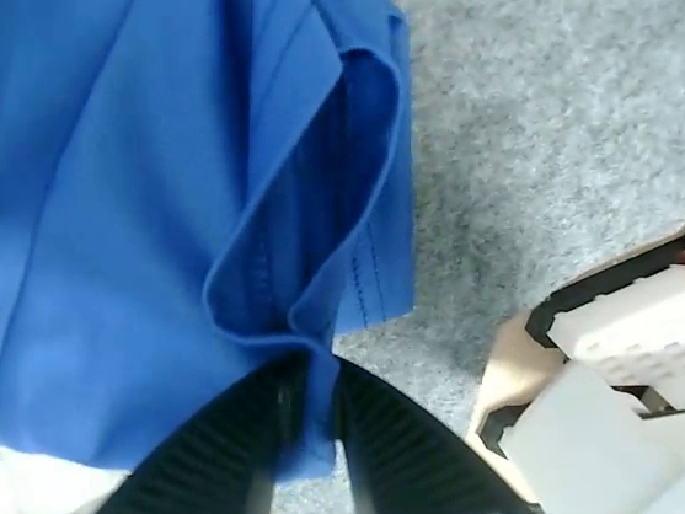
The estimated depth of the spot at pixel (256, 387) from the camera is 117 mm.
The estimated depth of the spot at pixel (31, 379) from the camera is 141 mm.
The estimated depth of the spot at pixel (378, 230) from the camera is 154 mm.
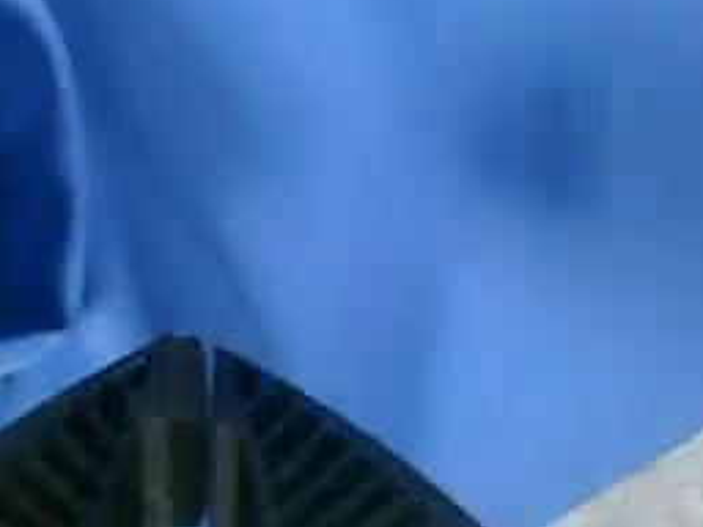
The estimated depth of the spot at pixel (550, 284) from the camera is 182 mm.
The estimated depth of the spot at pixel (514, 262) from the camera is 181 mm.
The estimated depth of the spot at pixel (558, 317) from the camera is 184 mm.
